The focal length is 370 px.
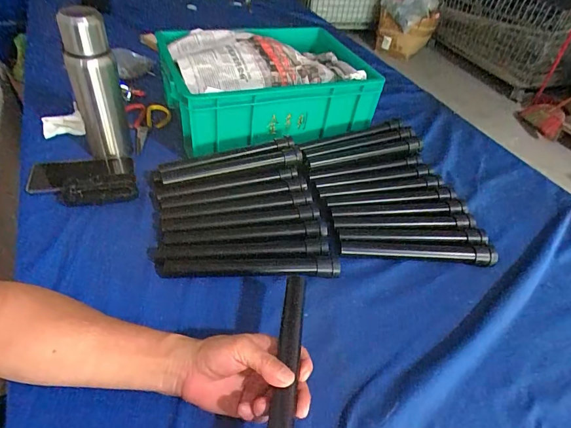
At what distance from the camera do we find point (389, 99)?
94.2 cm

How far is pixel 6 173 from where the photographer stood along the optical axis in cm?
120.7

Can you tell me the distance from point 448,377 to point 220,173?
442 mm

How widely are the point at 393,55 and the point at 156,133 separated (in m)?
2.247

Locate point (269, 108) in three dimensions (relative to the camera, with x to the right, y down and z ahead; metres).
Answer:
(-0.029, -0.187, 0.657)

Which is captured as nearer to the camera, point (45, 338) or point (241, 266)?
point (45, 338)

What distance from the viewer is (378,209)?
2.081 feet

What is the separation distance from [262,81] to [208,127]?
0.130m

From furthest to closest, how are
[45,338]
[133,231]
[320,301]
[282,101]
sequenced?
[282,101]
[133,231]
[320,301]
[45,338]

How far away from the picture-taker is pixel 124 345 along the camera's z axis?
15.13 inches

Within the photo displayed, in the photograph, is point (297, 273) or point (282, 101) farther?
point (282, 101)

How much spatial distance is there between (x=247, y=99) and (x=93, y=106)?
0.247 m

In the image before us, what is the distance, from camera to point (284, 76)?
2.233 ft

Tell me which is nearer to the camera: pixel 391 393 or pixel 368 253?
pixel 391 393

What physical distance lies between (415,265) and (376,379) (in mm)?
201

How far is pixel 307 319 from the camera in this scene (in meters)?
0.486

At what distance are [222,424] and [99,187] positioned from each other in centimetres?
40.5

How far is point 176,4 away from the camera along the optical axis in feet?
3.929

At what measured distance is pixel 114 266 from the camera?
54.2cm

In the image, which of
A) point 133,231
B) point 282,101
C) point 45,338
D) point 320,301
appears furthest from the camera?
point 282,101

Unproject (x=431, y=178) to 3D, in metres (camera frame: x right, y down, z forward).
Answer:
(0.281, -0.069, 0.712)

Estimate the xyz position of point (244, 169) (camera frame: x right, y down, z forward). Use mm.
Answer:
(-71, -77, 641)

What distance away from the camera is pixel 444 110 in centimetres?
98.0
